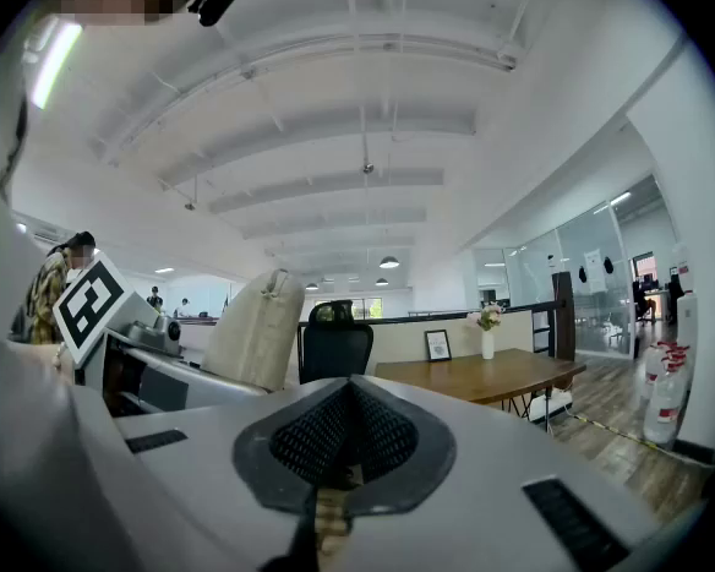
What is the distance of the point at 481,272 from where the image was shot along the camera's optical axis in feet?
12.333

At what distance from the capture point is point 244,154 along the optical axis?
221.3cm

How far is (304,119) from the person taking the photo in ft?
6.463

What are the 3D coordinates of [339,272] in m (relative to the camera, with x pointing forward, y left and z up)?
(6.112, 0.591, 0.450)

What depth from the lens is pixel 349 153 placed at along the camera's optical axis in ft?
9.026

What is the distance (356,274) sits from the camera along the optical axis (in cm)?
615.7

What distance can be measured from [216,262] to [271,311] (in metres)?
5.418

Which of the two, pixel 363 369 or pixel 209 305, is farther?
pixel 209 305

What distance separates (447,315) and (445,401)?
1.279 metres

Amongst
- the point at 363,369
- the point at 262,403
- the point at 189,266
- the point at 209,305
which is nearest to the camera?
the point at 262,403

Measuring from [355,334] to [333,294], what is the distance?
518.7 cm

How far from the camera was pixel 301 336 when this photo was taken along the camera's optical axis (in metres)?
1.232

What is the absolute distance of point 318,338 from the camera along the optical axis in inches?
44.61

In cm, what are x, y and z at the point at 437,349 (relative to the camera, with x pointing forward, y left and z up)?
(110.5, -51.6, -40.9)

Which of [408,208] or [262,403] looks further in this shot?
[408,208]

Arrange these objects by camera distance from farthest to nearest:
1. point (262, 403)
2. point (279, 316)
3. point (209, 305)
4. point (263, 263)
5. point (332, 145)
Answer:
point (263, 263) → point (209, 305) → point (332, 145) → point (279, 316) → point (262, 403)

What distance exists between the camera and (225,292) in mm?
4911

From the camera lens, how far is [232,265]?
460.2cm

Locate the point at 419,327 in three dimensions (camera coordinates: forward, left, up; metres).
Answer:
(1.189, -0.413, -0.278)

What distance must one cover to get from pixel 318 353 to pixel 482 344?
3.318 feet

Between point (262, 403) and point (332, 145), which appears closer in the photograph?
point (262, 403)

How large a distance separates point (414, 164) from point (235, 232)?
191.99 inches

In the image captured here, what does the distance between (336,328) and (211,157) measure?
3.491 m
